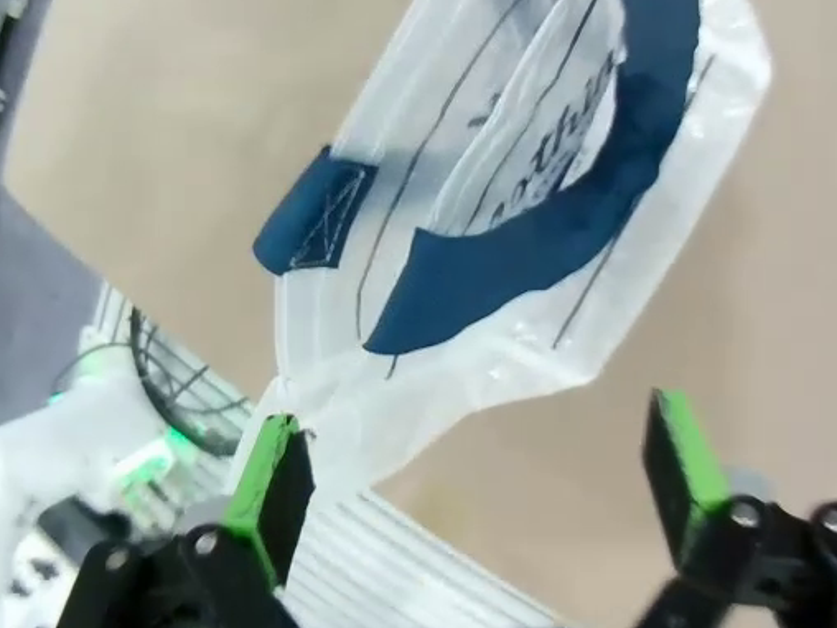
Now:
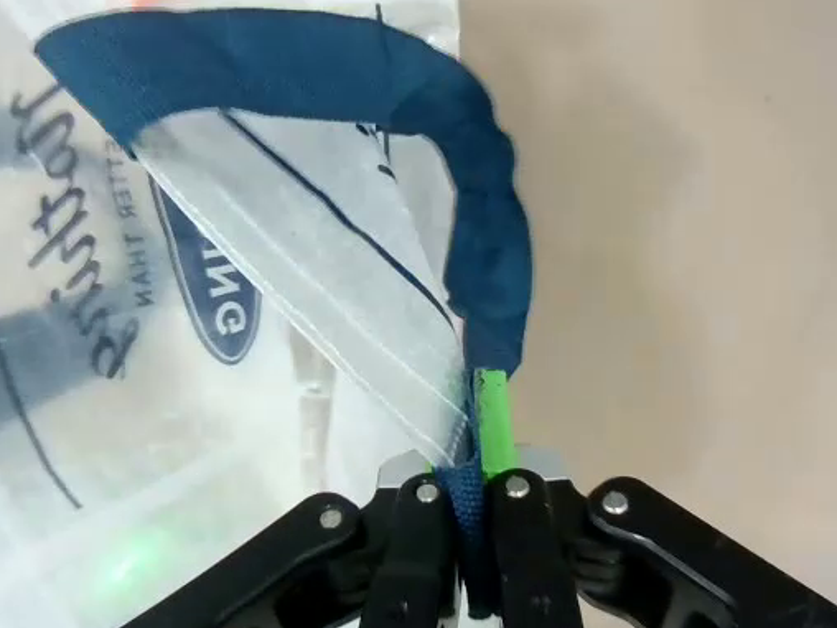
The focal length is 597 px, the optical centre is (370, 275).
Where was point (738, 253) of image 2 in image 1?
[815, 309]
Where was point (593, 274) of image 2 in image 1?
[696, 290]
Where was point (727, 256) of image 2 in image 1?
[805, 309]
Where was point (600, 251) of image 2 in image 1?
[707, 272]
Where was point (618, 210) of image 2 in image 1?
[731, 242]
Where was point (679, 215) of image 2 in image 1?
[777, 262]
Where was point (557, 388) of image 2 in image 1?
[635, 382]
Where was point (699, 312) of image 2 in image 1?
[770, 350]
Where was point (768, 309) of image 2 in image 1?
[825, 365]
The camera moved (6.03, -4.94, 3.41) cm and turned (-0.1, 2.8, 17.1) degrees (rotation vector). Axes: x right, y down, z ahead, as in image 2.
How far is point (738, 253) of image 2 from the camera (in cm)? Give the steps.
Match in image 1: (815, 309)
Lens distortion: too large to triangulate
Estimated depth ~ 29.4 cm
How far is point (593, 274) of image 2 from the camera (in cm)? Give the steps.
Match in image 1: (696, 290)
Lens distortion: too large to triangulate
Estimated depth ~ 32.1 cm
